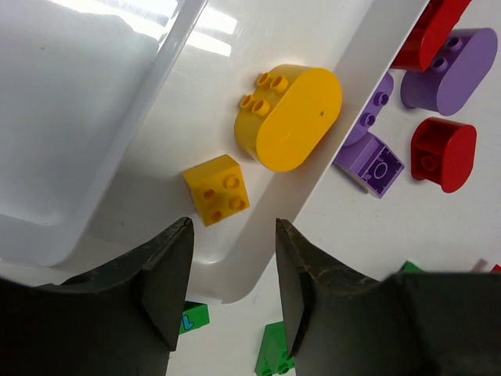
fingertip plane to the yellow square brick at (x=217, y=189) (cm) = 3.3
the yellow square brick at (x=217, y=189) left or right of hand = left
